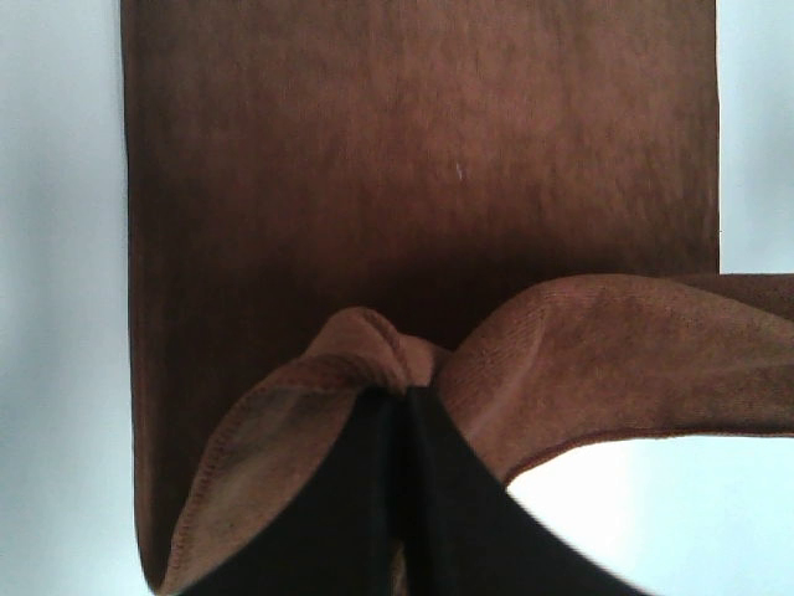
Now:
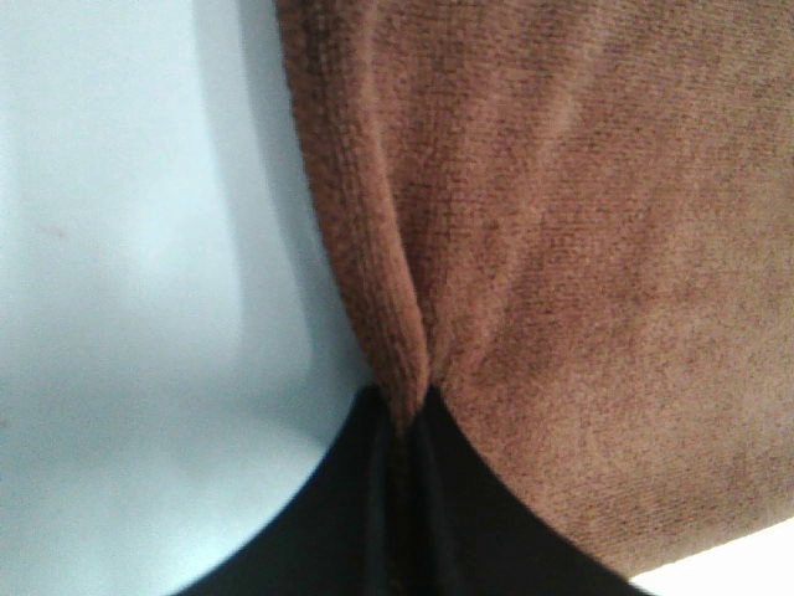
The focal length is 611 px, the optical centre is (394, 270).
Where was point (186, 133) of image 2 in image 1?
out of view
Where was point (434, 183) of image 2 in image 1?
out of view
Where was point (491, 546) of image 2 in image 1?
on the gripper
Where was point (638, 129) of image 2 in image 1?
out of view
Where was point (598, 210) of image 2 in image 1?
out of view
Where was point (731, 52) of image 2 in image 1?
out of view
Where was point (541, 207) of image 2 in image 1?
out of view
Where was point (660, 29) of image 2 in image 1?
out of view
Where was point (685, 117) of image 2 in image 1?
out of view
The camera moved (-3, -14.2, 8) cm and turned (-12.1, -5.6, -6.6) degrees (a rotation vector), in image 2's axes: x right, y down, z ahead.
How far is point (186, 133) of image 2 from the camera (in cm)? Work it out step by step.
Match in image 1: out of view, so can't triangulate
Depth by eye ~ 9.7 cm
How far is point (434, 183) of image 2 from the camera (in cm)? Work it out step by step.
Match in image 1: out of view, so can't triangulate
Depth by eye ~ 11.3 cm
